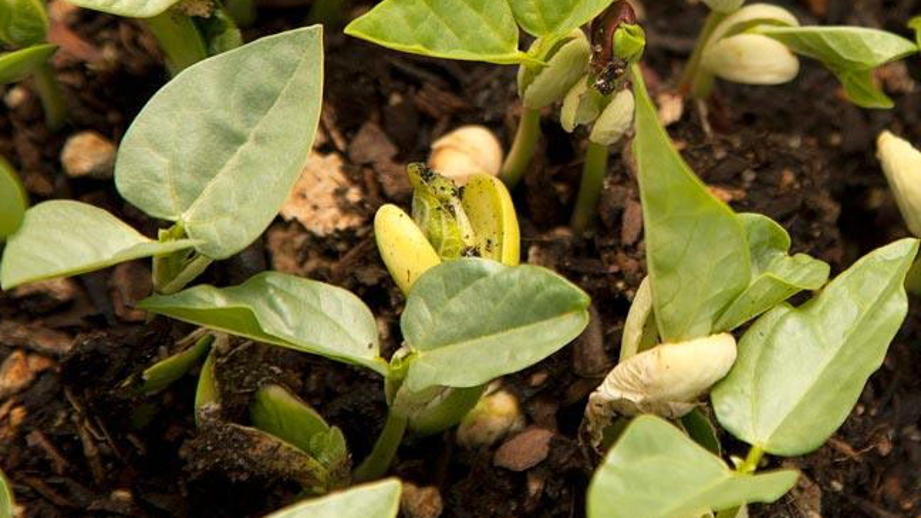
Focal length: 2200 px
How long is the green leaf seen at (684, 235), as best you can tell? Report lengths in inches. 1.7
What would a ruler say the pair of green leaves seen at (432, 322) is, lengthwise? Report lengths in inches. 2.9
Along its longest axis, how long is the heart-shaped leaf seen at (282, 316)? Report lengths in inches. 1.6
